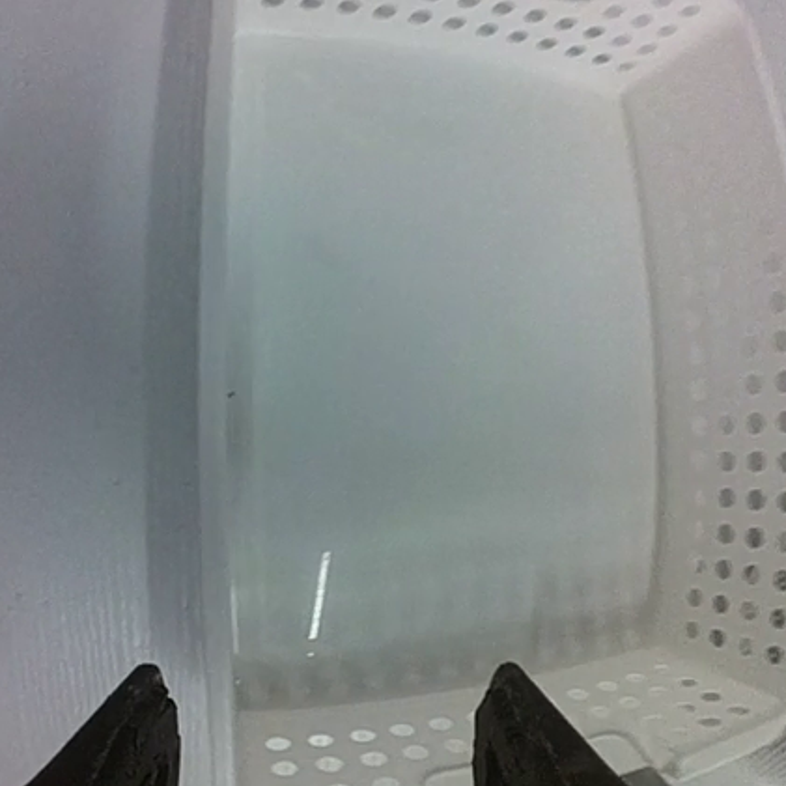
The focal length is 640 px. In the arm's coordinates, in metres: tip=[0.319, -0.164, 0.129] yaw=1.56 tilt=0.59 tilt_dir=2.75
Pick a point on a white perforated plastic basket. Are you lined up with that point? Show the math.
White perforated plastic basket: pixel (510, 286)
Where the gripper would land: (244, 555)
Error right in the picture ~ 0.104 m
Error up in the picture ~ 0.101 m
Picture right, in the arm's axes = (cos(yaw), sin(yaw)) = (cos(1.56), sin(1.56)) = (0.011, 1.000)
Picture up, in the arm's axes = (-sin(yaw), cos(yaw)) = (-1.000, 0.011)
Move = error right * picture right + error up * picture up = 0.104 * (0.011, 1.000) + 0.101 * (-1.000, 0.011) = (-0.100, 0.105) m
Target = tip + move = (0.319, -0.164) + (-0.100, 0.105) = (0.219, -0.059) m
Distance to move = sqrt((-0.100)**2 + 0.105**2) = 0.145 m
Lined up (within 0.02 m)? 0.145 >= 0.02, so no
